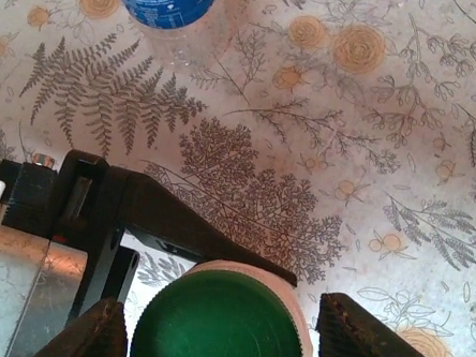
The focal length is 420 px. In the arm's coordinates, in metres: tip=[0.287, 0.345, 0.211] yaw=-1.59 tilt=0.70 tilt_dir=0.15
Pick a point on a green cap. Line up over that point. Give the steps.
Green cap: at (218, 351)
Where the gripper would land: (222, 317)
Gap right in the image ≈ 0.000 m
Gap up in the image ≈ -0.007 m
Image right, in the arm's axes = (cos(yaw), sin(yaw)) = (cos(-1.59), sin(-1.59)) = (-0.019, -1.000)
Image up, in the arm's axes = (-sin(yaw), cos(yaw)) = (1.000, -0.019)
Move = gap right * image right + gap up * image up = 0.000 * (-0.019, -1.000) + (-0.007) * (1.000, -0.019) = (-0.007, 0.000) m
New position = tip + move = (0.287, 0.345) + (-0.007, 0.000) = (0.280, 0.345) m
Length of the move = sqrt((-0.007)^2 + 0.000^2) = 0.007 m
Lined up already (within 0.02 m)? 0.007 < 0.02, so yes
